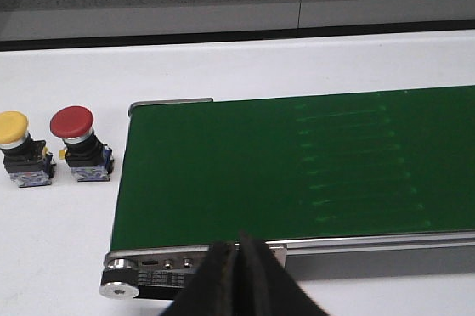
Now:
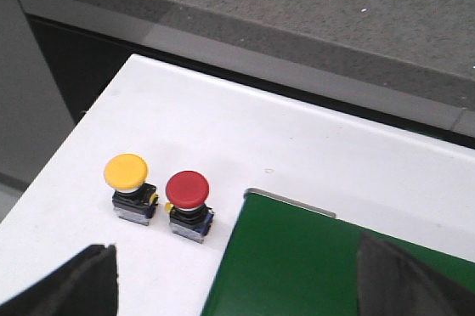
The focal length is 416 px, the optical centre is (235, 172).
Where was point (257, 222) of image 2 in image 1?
[145, 126]
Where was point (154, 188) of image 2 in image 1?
[43, 142]
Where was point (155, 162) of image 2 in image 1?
[42, 131]
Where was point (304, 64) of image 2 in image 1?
[154, 5]
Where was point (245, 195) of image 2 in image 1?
[130, 113]
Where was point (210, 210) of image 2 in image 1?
[105, 146]
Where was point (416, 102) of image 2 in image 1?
[260, 8]
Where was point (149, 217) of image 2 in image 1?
[49, 175]
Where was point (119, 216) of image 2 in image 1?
[19, 185]
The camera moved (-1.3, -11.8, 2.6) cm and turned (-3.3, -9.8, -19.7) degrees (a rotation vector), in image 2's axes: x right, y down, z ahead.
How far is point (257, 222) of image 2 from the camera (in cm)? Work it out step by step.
In image 1: (145, 126)
Lens distortion: small
Corrected for the turn = (145, 126) rotated by (3.3, 9.8, 19.7) degrees = (240, 88)
Shift in y = 88 - 222 = -134 px
Pixels from centre = 88 - 172 = -84 px
Depth = (focal length * move down - pixels from centre * move ahead) / shift = (416 * (-11.8) - (-84) * 2.6) / (-134) = (-4908.8 - (-218.4)) / (-134) = -4690.4 / (-134) = 35.0 cm
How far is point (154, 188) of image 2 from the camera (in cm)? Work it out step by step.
In image 1: (43, 142)
Lens distortion: small
Corrected for the turn = (43, 142) rotated by (3.3, 9.8, 19.7) degrees = (145, 72)
Shift in y = 72 - 188 = -116 px
Pixels from centre = 72 - 172 = -100 px
Depth = (focal length * move down - pixels from centre * move ahead) / shift = (416 * (-11.8) - (-100) * 2.6) / (-116) = (-4908.8 - (-260)) / (-116) = -4648.8 / (-116) = 40.1 cm
